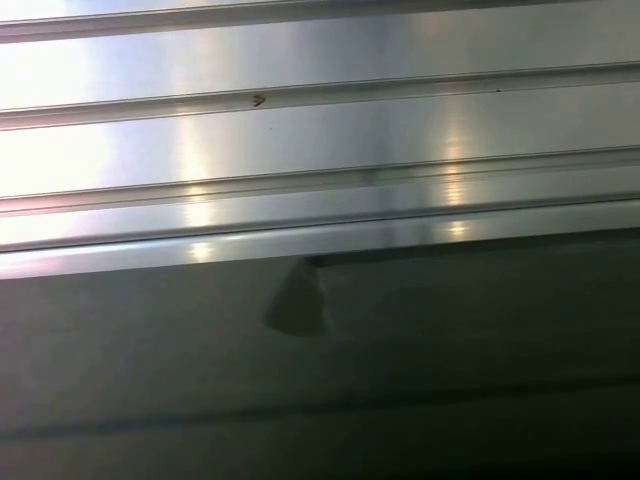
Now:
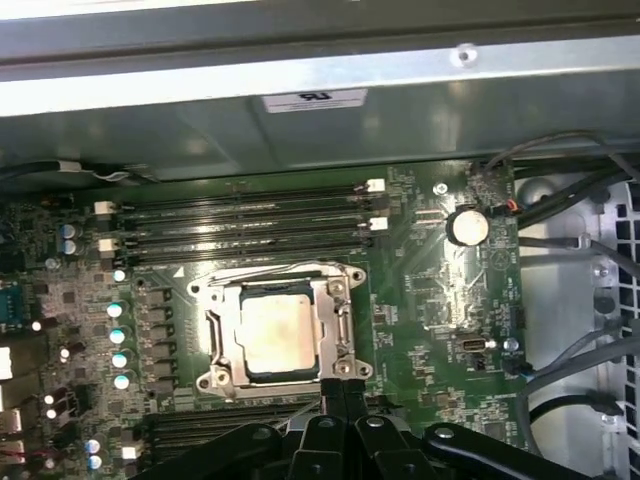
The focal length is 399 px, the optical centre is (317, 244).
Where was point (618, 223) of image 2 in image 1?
out of view
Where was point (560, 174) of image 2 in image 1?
out of view
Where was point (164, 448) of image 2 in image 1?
out of view
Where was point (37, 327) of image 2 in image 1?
out of view
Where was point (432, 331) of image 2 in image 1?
out of view
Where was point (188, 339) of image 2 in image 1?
out of view
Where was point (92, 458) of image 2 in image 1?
out of view
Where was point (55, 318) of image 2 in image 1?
out of view
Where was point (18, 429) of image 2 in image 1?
out of view
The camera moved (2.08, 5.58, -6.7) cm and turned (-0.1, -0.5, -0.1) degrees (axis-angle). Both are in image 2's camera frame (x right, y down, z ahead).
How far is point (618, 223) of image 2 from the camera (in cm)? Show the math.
Same point in image 1: out of view, so can't triangulate
Depth by eye ≈ 23.6 cm
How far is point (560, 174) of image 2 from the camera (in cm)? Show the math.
Same point in image 1: out of view, so can't triangulate
Depth by eye ≈ 24.5 cm
